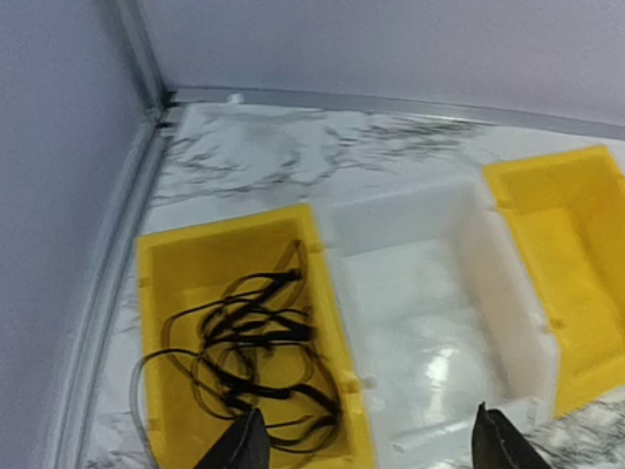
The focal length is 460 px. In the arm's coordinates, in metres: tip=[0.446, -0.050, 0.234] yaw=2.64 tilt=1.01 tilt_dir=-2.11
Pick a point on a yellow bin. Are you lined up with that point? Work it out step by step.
Yellow bin: at (609, 284)
Spot straight below the gripper: (354, 453)
Gap right in the picture ≈ 0.216 m
Gap up in the picture ≈ 0.122 m
Picture right, in the arm's axes = (cos(yaw), sin(yaw)) = (cos(2.64), sin(2.64)) = (-0.877, 0.481)
Picture up, in the arm's axes = (-sin(yaw), cos(yaw)) = (-0.481, -0.877)
Move = gap right × picture right + gap up × picture up = 0.216 × (-0.877, 0.481) + 0.122 × (-0.481, -0.877) = (-0.248, -0.003) m
Goal = tip + move = (0.446, -0.050) + (-0.248, -0.003) = (0.198, -0.053) m
Length of the move = √((-0.248)² + (-0.003)²) = 0.248 m
Lined up (within 0.02 m)? 0.248 ≥ 0.02, so no
